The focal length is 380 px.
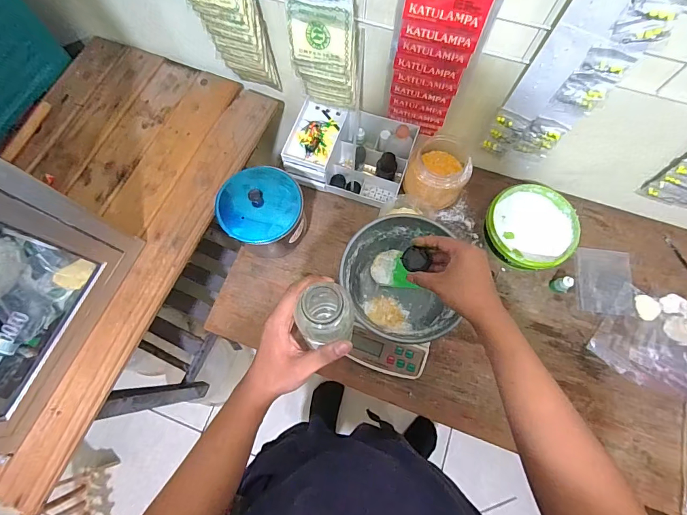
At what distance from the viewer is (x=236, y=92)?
752mm

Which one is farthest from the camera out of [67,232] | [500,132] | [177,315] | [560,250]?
[177,315]

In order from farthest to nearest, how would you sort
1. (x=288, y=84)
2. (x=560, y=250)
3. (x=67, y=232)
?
(x=288, y=84), (x=560, y=250), (x=67, y=232)

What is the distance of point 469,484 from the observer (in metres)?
1.258

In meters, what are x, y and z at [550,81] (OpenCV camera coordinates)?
(0.278, -0.238, 0.509)

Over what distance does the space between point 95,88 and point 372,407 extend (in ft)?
4.998

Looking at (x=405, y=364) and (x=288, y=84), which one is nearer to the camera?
(x=405, y=364)

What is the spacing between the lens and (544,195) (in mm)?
726

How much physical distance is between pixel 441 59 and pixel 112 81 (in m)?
0.660

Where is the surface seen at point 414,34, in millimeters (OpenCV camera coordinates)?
(93, -295, 487)

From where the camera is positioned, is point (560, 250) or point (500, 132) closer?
point (500, 132)

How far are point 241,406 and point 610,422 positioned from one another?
620 millimetres

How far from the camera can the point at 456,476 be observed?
128.1 centimetres

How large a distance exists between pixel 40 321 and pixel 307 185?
48.6 cm

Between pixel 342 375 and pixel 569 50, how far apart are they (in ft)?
1.924

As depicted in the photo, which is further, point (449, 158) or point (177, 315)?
point (177, 315)

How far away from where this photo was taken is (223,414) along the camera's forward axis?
42.6 centimetres

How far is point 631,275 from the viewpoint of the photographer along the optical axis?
734 millimetres

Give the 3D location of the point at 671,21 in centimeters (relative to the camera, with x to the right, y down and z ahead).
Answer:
(33.5, -24.3, 38.8)

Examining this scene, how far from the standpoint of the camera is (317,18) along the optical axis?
1.608ft

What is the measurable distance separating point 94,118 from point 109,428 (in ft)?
3.815

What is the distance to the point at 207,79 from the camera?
2.450 feet

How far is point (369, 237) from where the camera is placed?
64.3cm
